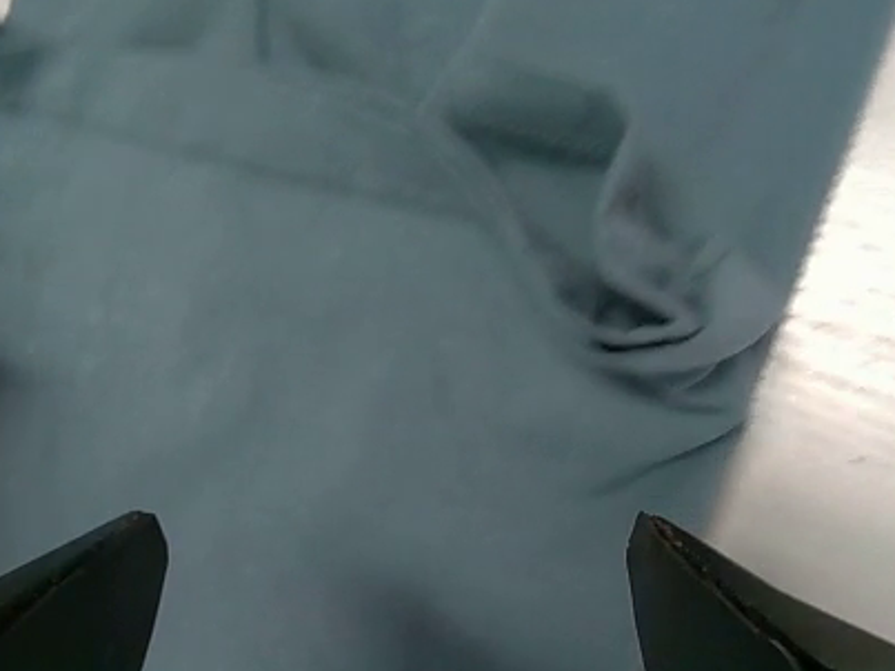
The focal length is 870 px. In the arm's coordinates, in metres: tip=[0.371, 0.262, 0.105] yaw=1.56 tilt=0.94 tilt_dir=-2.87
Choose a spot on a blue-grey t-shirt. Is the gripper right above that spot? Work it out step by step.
Blue-grey t-shirt: pixel (320, 403)
Spot straight below the gripper: (530, 500)
Offset right in the image ≈ -0.062 m
Offset up in the image ≈ 0.026 m
Image right, in the arm's axes = (cos(yaw), sin(yaw)) = (cos(1.56), sin(1.56)) = (0.011, 1.000)
Image up, in the arm's axes = (-sin(yaw), cos(yaw)) = (-1.000, 0.011)
Move = offset right * image right + offset up * image up = -0.062 * (0.011, 1.000) + 0.026 * (-1.000, 0.011) = (-0.027, -0.062) m
Target = tip + move = (0.371, 0.262) + (-0.027, -0.062) = (0.344, 0.200) m
Length of the move = sqrt((-0.027)^2 + (-0.062)^2) = 0.068 m
Lined up (within 0.02 m)? 0.068 >= 0.02, so no
